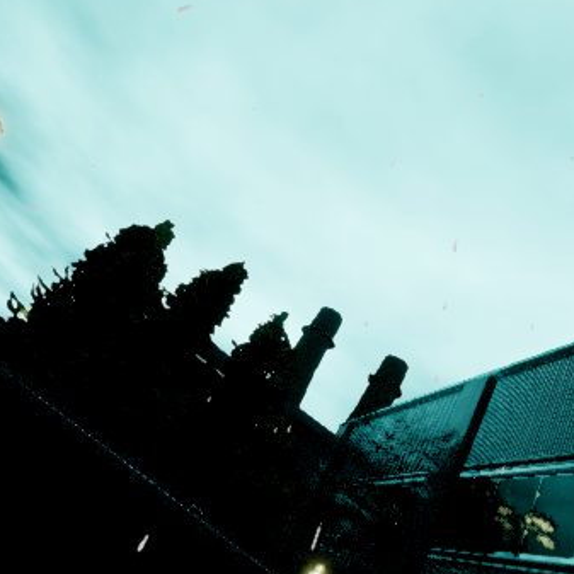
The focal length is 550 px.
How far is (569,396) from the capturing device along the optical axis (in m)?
10.3

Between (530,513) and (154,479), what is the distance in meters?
6.73

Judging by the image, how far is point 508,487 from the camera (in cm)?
1047

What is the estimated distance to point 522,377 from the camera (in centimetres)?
1220

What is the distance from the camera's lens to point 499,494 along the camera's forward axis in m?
10.6

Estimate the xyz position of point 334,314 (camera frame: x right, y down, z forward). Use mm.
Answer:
(4362, 2425, 51940)

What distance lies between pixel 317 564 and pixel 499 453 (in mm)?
6266

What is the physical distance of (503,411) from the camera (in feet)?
39.4

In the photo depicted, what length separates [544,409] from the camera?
10.8 m

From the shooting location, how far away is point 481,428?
12361mm

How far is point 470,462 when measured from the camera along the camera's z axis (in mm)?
11858

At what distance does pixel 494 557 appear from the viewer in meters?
9.42

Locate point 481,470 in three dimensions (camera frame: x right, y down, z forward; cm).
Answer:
(385, 364, 1133)

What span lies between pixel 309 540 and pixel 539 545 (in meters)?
9.44

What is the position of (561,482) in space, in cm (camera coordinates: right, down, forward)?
(446, 317, 935)

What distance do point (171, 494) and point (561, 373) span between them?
8.35m
